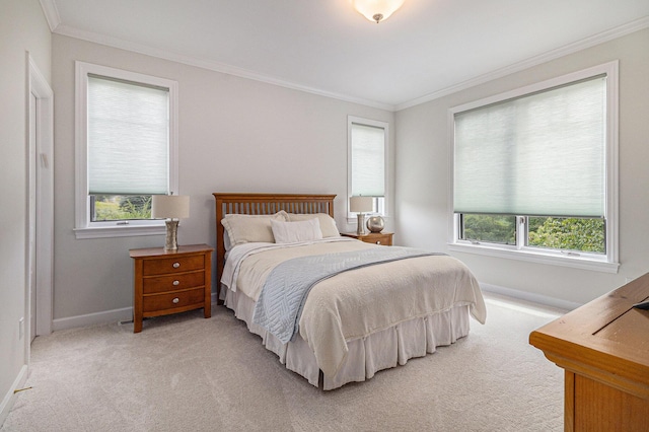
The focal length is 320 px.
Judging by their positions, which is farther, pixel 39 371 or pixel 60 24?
pixel 60 24

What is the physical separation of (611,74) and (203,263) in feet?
14.9

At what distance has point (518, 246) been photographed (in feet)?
13.4

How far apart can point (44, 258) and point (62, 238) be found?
22 centimetres

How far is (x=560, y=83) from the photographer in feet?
11.8

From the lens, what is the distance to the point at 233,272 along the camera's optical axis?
3.25 m

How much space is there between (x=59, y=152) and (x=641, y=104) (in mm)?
5534

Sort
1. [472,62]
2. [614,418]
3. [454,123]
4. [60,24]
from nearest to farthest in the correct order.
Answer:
[614,418] < [60,24] < [472,62] < [454,123]

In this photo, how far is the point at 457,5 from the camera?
2.75 meters

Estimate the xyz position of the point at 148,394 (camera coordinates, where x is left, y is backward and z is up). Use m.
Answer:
(1.12, -2.06, -1.14)

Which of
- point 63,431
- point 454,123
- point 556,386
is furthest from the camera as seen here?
point 454,123

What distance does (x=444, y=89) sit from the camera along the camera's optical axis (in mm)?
4758

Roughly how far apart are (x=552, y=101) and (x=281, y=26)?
310 cm

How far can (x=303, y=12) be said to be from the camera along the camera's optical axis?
2.84 meters

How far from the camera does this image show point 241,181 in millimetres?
4156

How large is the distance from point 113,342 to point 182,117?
2.41 m

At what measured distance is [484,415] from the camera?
186 cm

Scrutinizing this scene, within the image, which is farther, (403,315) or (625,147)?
(625,147)

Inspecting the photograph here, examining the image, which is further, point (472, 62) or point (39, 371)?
point (472, 62)

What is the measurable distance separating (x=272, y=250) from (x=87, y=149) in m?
2.09

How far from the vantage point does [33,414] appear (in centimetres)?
188

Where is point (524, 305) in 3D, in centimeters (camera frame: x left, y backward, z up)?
(-231, -375, -104)

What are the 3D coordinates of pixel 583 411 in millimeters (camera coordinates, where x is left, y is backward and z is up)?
(-506, -635, -382)
